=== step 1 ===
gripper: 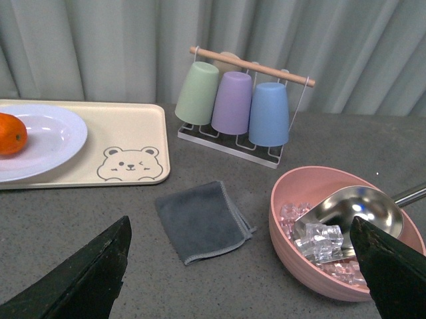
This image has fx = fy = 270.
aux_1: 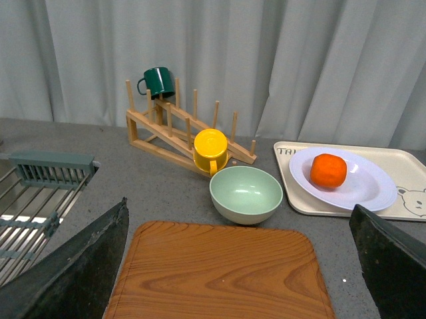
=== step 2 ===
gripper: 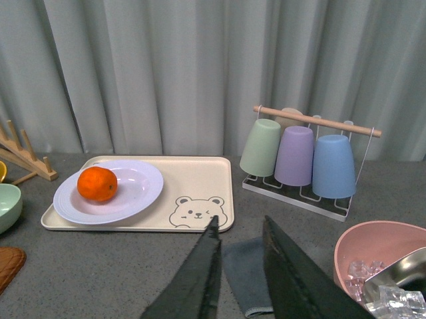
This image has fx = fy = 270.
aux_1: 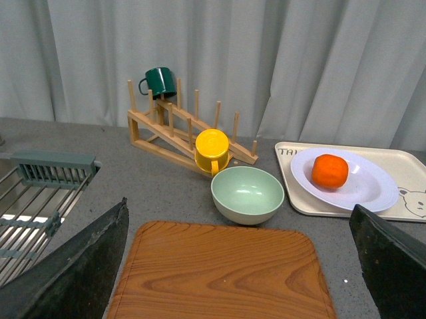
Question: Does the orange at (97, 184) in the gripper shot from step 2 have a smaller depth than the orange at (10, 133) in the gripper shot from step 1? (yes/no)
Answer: No.

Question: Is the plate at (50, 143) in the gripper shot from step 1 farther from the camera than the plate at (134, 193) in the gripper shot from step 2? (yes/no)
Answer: No.

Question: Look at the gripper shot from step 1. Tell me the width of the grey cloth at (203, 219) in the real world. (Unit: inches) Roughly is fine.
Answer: Approx. 5 inches.

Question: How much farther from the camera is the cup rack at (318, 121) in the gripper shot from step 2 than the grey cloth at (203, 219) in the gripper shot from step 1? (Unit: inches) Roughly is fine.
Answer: 5 inches.

